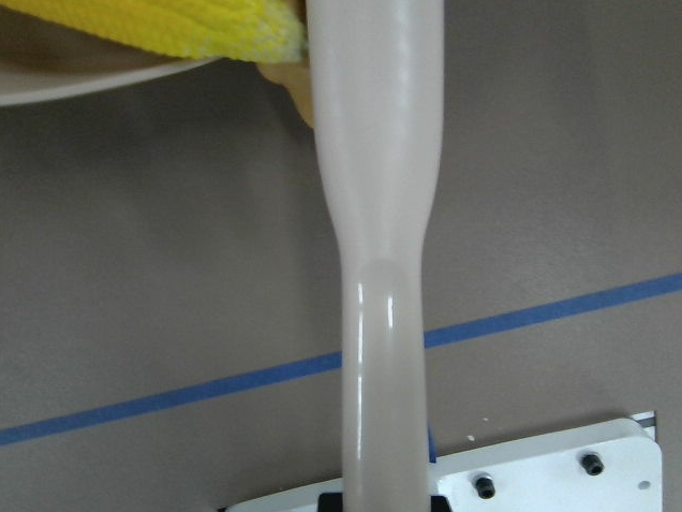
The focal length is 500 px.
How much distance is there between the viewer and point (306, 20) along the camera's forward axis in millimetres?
145

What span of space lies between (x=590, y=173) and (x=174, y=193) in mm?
188

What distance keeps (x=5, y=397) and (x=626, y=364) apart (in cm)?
33.1

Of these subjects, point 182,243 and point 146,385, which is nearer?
point 182,243

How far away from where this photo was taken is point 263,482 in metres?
0.290

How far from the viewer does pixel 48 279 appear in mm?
237

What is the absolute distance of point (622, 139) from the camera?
0.218 metres

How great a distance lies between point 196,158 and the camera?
0.217 meters

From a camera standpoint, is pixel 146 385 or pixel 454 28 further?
pixel 146 385

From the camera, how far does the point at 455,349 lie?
25.8 cm

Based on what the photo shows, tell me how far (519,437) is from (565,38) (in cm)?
20.7

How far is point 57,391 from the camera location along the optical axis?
0.262 m

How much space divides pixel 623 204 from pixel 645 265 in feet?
0.117

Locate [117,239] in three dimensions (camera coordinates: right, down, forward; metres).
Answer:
(-0.104, -0.007, 0.230)

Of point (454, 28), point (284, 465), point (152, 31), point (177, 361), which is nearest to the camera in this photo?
point (152, 31)

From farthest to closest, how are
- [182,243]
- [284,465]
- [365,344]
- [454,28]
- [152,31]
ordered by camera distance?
[284,465] → [182,243] → [454,28] → [152,31] → [365,344]

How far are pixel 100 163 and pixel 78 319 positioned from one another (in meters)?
0.082

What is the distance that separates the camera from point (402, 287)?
13.2cm

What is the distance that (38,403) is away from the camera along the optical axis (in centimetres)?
26.5

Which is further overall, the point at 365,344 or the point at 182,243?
the point at 182,243

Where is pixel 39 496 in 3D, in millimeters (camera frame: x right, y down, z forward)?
(-177, 141, 290)

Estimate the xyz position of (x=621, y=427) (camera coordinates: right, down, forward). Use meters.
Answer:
(0.155, 0.095, 0.273)

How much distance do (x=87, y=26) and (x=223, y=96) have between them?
58 mm
